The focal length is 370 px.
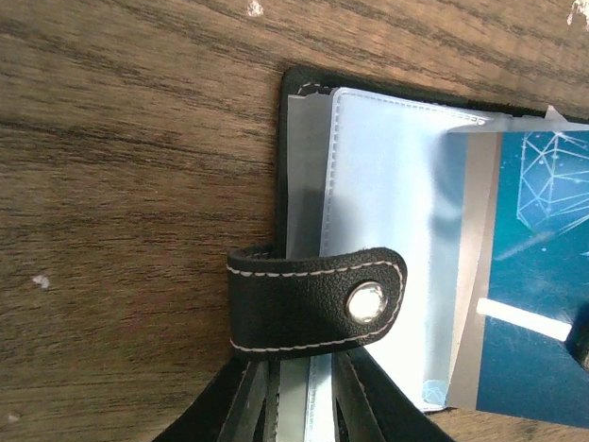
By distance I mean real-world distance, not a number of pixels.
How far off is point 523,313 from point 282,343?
0.244 feet

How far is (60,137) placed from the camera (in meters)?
0.071

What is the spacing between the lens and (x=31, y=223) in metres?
0.072

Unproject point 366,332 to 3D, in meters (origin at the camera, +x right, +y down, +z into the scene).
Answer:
(0.015, 0.024, 0.079)

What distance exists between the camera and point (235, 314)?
0.248ft

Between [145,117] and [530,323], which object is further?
[530,323]

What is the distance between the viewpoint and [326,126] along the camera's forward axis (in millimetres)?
89

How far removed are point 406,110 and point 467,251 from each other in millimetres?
44

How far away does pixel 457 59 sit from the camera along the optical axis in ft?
0.353

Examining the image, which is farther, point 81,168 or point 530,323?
point 530,323

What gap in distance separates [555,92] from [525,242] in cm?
6.3

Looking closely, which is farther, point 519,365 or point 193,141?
point 519,365

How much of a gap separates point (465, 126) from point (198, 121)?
0.073 meters

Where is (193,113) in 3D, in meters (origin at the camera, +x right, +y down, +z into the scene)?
(-0.022, -0.023, 0.081)

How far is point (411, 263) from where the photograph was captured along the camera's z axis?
10.5 cm

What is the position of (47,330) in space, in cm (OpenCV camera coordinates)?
(-5.1, 2.3, 7.6)

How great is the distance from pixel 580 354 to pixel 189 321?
0.359 feet

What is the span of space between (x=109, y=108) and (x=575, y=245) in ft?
0.398

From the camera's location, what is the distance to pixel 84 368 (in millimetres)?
80

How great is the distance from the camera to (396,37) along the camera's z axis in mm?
98

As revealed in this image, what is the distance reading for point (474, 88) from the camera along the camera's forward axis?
11.2 centimetres
